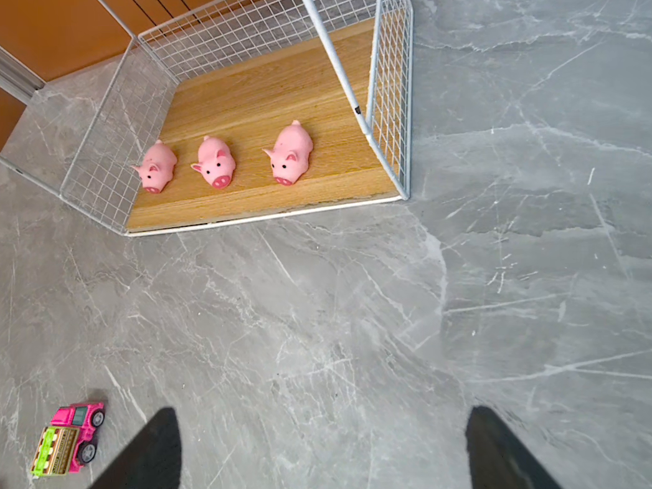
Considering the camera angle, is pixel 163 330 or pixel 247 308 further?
pixel 163 330

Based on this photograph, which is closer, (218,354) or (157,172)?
(218,354)

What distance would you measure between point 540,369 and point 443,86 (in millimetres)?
211

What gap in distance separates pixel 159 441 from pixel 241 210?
0.942ft

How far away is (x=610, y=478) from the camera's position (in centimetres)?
21.2

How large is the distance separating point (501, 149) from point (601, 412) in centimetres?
15.9

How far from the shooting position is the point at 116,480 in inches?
3.03

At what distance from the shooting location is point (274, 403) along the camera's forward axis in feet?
0.98

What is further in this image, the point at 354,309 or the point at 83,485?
the point at 83,485

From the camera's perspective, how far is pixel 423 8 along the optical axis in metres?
0.38

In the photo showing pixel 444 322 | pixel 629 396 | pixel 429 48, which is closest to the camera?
pixel 629 396

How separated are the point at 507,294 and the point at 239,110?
0.999 feet

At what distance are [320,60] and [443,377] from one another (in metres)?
0.29

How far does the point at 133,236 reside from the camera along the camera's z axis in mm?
430

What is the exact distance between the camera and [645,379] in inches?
8.56

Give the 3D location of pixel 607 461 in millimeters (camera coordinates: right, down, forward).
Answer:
(133, 94, 214)

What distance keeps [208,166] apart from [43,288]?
0.26 m

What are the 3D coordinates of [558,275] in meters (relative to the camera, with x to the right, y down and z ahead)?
(0.135, 0.015, 0.250)

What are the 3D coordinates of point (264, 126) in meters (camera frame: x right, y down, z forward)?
(-0.060, -0.109, 0.397)

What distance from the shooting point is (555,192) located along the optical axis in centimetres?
26.7

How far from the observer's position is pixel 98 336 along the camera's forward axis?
0.40 metres

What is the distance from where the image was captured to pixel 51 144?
0.61 metres

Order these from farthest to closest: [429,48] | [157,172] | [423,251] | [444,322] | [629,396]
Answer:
[157,172] > [429,48] > [423,251] > [444,322] > [629,396]
